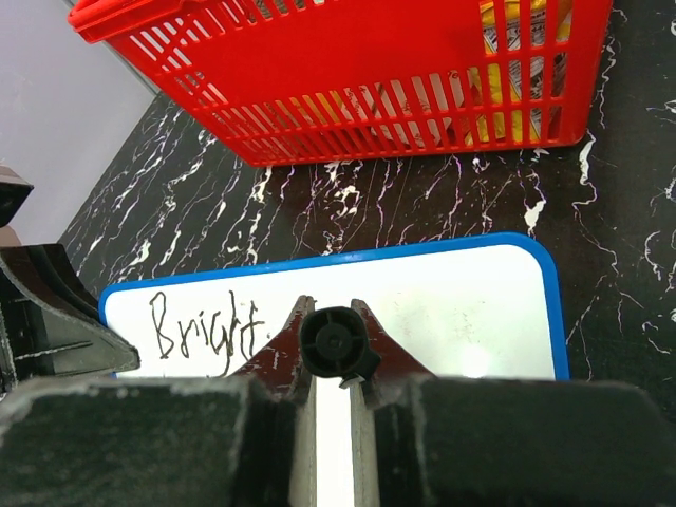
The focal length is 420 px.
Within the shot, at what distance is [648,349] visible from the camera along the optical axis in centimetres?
26.4

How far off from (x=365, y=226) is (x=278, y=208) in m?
0.12

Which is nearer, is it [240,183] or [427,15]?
[427,15]

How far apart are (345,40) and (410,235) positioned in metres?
0.17

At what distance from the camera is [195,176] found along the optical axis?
599 millimetres

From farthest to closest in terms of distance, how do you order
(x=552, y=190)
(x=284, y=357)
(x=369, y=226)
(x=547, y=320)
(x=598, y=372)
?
(x=369, y=226), (x=552, y=190), (x=598, y=372), (x=547, y=320), (x=284, y=357)

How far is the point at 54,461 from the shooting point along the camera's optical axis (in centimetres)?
3.0

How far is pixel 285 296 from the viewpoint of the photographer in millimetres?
235

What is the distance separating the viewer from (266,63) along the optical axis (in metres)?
0.35

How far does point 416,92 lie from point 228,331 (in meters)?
0.25

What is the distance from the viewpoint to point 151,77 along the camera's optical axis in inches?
16.11

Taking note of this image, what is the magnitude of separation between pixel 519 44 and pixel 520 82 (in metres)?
0.03

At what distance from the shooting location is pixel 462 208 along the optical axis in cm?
37.9

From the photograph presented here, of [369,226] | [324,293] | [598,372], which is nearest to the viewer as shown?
[324,293]

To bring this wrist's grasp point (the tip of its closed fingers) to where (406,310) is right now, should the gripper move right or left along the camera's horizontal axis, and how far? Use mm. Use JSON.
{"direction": "right", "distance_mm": 33}

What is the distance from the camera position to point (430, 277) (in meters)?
0.20

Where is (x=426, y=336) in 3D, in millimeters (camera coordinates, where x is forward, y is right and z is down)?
(203, 41, 38)

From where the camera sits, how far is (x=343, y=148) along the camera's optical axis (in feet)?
1.47

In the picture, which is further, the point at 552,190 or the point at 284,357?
the point at 552,190

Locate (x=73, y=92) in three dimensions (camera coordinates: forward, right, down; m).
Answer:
(0.714, -0.470, -0.290)

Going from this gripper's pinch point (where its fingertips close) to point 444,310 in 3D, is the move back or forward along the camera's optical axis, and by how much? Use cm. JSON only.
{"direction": "forward", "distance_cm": 4.9}

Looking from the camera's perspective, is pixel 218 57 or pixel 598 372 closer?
pixel 598 372

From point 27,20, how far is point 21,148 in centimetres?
20.1

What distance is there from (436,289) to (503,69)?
195 millimetres

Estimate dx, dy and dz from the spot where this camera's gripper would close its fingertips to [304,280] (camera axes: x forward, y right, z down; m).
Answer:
(0.081, -0.019, -0.007)

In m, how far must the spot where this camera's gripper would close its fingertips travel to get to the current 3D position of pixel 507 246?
0.09

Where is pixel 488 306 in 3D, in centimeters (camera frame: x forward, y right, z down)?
(19.0, 6.7, 2.2)
